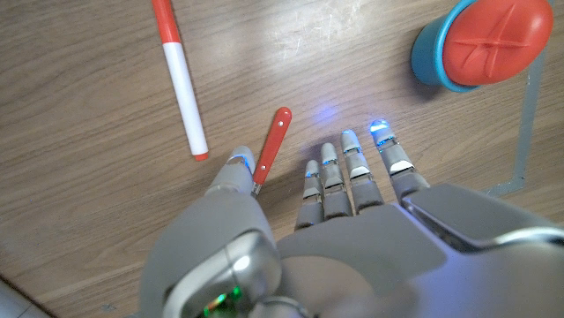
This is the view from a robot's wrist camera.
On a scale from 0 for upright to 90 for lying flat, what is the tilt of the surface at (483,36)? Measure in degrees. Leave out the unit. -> 37
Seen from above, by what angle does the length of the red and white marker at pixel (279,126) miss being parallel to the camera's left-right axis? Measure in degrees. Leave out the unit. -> 66
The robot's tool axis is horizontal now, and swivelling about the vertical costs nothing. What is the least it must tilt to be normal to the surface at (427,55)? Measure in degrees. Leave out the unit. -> 13
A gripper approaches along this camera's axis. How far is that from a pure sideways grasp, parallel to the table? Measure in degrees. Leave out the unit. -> 72
